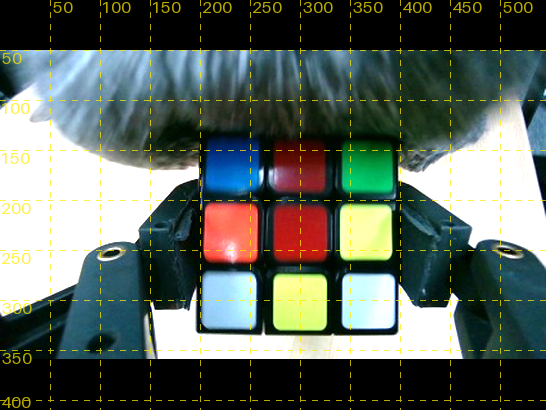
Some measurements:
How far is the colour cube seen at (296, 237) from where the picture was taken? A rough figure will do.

It's 3 in away.

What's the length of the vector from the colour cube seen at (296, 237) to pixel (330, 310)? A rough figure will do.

Looks like 1 in.

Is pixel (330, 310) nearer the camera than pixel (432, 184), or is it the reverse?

Pixel (330, 310) is in front.

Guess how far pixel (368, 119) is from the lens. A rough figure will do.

Close to 3 in.

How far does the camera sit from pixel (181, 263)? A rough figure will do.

Approximately 3 in.

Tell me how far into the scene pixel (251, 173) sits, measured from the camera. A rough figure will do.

3 in, roughly.

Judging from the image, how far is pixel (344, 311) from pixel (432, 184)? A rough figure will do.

It's about 6 in.

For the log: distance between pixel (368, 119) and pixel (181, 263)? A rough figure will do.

Around 3 in, point to point.

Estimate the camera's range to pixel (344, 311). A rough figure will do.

Depth: 3 in.

